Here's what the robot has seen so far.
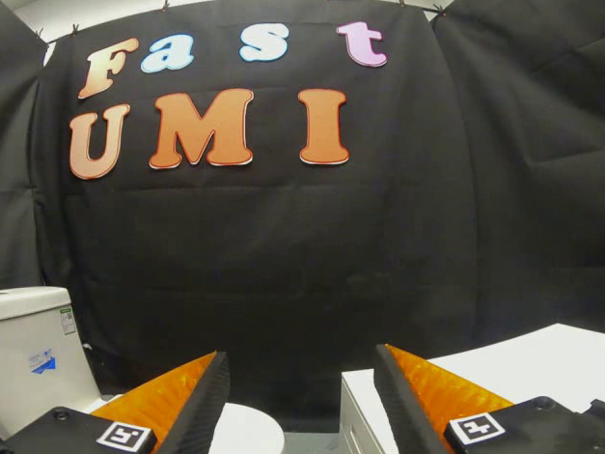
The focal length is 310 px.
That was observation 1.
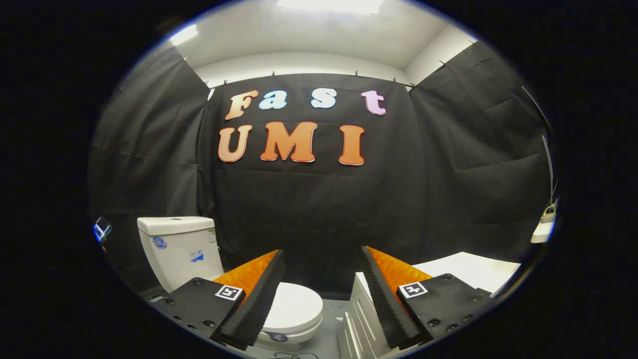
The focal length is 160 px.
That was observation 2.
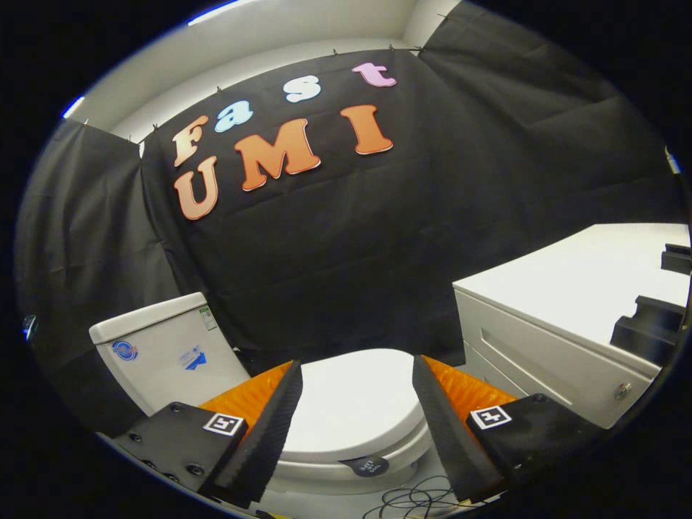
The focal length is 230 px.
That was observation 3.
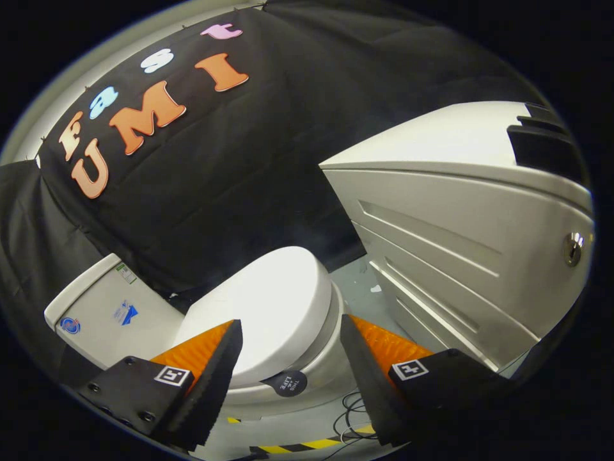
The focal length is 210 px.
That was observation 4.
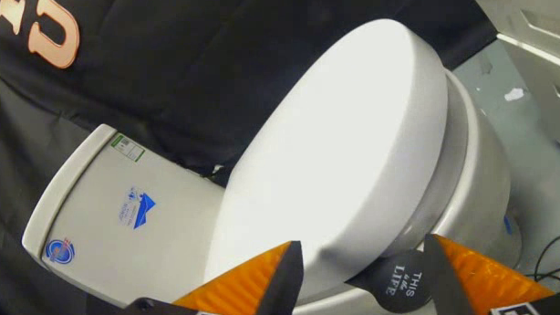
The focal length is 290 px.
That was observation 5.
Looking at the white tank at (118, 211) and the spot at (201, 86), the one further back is the spot at (201, 86).
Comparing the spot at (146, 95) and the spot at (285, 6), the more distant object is the spot at (146, 95).
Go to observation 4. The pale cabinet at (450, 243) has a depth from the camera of 17.3 cm.
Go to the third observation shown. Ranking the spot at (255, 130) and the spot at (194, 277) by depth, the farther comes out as the spot at (194, 277).
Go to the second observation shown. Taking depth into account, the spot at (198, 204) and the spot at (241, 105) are 117.3 cm apart.
